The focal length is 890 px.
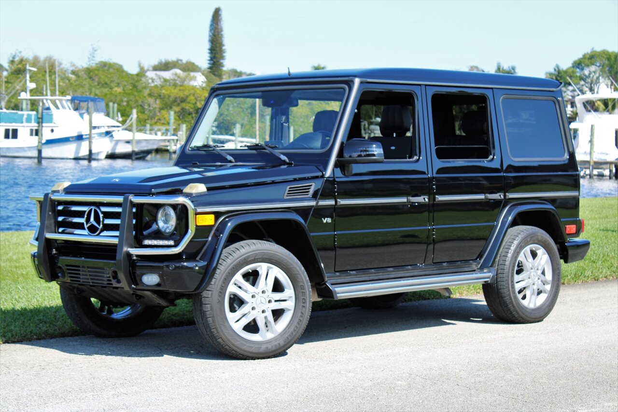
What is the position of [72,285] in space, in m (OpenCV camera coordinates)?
(-1.79, 0.60, 6.73)

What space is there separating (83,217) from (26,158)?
67766mm

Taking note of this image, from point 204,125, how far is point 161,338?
200 centimetres

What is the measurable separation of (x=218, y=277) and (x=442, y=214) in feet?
7.76

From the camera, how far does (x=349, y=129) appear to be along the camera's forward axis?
7.30m

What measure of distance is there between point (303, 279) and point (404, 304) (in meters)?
3.12

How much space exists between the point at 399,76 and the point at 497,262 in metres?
1.98

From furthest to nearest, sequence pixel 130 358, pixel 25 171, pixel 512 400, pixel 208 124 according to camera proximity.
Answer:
pixel 25 171 → pixel 208 124 → pixel 130 358 → pixel 512 400

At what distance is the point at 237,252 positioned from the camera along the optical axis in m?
6.39

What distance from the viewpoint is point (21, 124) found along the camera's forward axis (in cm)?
7119

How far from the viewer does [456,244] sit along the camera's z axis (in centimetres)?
795

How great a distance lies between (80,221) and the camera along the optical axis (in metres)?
6.61

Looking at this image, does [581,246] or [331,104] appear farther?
[581,246]

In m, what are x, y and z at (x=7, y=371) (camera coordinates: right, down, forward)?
(-2.10, 1.16, 6.18)

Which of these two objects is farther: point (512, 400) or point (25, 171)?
point (25, 171)

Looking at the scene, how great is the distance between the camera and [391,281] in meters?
7.36

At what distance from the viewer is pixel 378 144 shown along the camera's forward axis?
7.13 m

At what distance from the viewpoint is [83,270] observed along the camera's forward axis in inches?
257

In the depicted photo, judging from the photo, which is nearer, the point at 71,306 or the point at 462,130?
the point at 71,306

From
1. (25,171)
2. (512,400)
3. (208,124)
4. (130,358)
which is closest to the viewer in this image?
(512,400)

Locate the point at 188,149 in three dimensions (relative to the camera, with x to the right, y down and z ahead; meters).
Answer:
(-1.09, -0.51, 8.02)

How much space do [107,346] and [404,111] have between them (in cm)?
320

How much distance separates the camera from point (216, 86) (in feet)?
27.2
